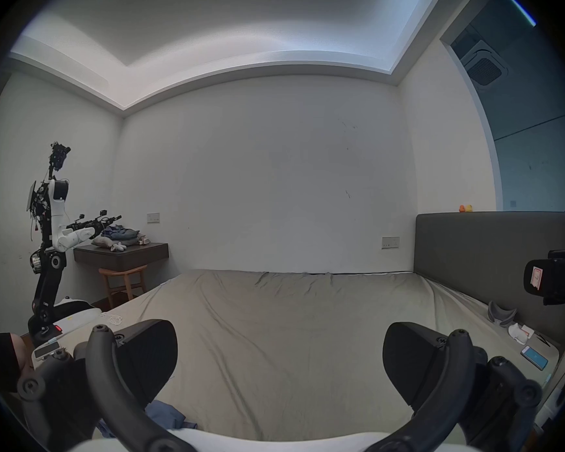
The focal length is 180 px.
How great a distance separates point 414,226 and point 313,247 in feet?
3.128

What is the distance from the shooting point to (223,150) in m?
1.476

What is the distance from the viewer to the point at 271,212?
1.467 metres

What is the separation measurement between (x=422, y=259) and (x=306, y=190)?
1126 mm

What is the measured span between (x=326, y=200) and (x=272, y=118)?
0.857 meters

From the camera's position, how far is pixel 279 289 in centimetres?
110.9

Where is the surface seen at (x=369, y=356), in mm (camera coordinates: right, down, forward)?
(289, 424, 461)

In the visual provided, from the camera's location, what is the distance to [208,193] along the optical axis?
1496 mm

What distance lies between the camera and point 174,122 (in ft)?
4.923

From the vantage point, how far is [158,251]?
1.406 m

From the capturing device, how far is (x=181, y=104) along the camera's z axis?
149.4 centimetres

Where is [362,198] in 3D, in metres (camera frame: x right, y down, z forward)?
(0.653, -0.232, 1.414)

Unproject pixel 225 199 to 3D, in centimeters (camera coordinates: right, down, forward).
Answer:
(-47.4, -22.6, 148.7)

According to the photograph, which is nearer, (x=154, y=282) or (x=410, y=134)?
(x=410, y=134)

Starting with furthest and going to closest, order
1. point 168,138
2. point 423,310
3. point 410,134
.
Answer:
point 168,138, point 410,134, point 423,310

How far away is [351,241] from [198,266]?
134.4cm

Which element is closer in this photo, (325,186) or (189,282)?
(189,282)

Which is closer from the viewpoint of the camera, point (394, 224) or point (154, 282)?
point (394, 224)

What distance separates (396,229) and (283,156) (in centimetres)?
113.5

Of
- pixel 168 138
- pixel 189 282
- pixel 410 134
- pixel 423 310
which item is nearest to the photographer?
pixel 423 310

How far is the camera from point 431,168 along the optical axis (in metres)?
1.134

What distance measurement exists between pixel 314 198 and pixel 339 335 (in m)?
1.052

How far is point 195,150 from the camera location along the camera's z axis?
1.492m
